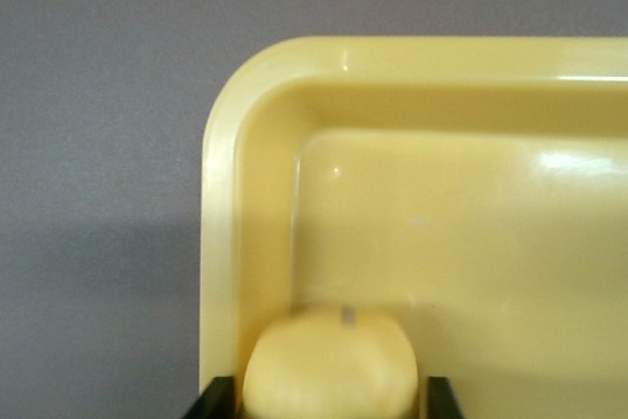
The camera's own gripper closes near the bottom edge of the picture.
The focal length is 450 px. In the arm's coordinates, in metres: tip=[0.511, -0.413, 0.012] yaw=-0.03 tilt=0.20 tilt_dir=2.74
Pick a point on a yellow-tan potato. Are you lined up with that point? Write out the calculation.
Yellow-tan potato: pixel (329, 364)
Spot straight below the gripper: (331, 416)
Error right in the image ≈ 0.005 m
Error up in the image ≈ 0.025 m
Image right, in the arm's axes = (cos(yaw), sin(yaw)) = (cos(-0.03), sin(-0.03)) = (1.000, -0.030)
Image up, in the arm's axes = (-sin(yaw), cos(yaw)) = (0.030, 1.000)
Move = error right · image right + error up · image up = 0.005 · (1.000, -0.030) + 0.025 · (0.030, 1.000) = (0.006, 0.025) m
New position = tip + move = (0.511, -0.413) + (0.006, 0.025) = (0.517, -0.388) m
Distance to move = √(0.006² + 0.025²) = 0.026 m
Lined up (within 0.02 m)? 0.026 ≥ 0.02, so no
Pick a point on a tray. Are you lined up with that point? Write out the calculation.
Tray: pixel (507, 216)
Spot straight below the gripper: (331, 416)
Error right in the image ≈ 0.065 m
Error up in the image ≈ 0.071 m
Image right, in the arm's axes = (cos(yaw), sin(yaw)) = (cos(-0.03), sin(-0.03)) = (1.000, -0.030)
Image up, in the arm's axes = (-sin(yaw), cos(yaw)) = (0.030, 1.000)
Move = error right · image right + error up · image up = 0.065 · (1.000, -0.030) + 0.071 · (0.030, 1.000) = (0.067, 0.069) m
New position = tip + move = (0.511, -0.413) + (0.067, 0.069) = (0.578, -0.344) m
Distance to move = √(0.067² + 0.069²) = 0.096 m
Lined up (within 0.02 m)? 0.096 ≥ 0.02, so no
